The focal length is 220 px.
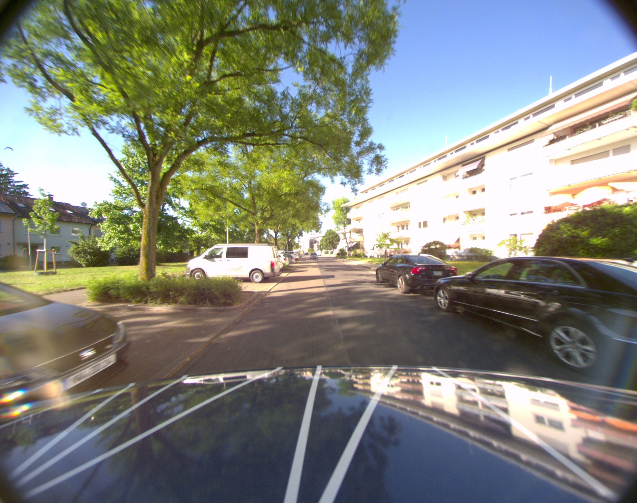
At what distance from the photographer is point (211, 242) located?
31.2 m

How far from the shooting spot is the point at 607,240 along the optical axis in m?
6.94

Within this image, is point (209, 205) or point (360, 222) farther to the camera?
point (360, 222)

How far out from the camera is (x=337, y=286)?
9.91 meters

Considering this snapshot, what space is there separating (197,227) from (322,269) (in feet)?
63.7

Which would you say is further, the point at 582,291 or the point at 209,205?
the point at 209,205

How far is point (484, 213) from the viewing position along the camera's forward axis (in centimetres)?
2641

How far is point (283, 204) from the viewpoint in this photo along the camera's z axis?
1632cm

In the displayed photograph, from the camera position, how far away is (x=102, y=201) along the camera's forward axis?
20.4 metres

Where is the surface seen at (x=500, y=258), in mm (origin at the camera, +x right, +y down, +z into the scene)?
(18345, 508, 22638)

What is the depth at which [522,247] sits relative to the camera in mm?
18899

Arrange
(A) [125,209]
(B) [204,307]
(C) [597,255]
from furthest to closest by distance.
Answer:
(A) [125,209] > (C) [597,255] > (B) [204,307]

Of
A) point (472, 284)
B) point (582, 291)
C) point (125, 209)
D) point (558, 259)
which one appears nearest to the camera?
point (582, 291)

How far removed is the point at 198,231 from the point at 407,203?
31.7 m

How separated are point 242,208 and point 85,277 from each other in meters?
10.4

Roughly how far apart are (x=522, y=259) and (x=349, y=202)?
3299 centimetres

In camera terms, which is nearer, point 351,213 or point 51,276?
point 51,276

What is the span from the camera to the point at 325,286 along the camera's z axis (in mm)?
10746

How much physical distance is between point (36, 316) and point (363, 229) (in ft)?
155

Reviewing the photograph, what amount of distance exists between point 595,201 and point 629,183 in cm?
350

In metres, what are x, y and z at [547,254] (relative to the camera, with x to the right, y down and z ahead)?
(8.73, 0.02, 8.59)

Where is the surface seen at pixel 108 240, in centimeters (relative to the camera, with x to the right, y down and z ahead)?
(-1945, -122, 2065)

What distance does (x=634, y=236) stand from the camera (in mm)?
6590
